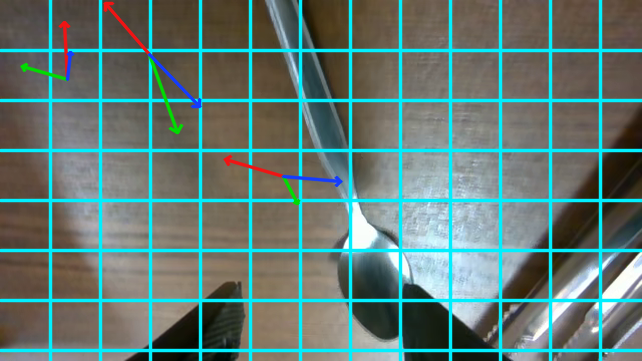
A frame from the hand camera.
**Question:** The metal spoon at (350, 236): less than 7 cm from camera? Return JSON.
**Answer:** {"estimate": false}

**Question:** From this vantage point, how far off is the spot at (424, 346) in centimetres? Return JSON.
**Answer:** {"estimate_cm": 7.4}

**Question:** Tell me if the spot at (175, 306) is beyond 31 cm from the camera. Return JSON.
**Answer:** {"estimate": false}

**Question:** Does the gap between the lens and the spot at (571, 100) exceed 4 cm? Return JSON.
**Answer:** {"estimate": true}

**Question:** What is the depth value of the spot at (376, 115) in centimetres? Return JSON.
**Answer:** {"estimate_cm": 9.9}

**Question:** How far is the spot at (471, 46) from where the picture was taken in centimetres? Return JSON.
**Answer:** {"estimate_cm": 8.9}

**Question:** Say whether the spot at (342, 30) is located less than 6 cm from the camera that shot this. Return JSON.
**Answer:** {"estimate": false}

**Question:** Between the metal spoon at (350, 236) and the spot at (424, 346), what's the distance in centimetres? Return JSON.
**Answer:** {"estimate_cm": 5.2}

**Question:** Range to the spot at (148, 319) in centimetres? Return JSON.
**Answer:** {"estimate_cm": 15.3}

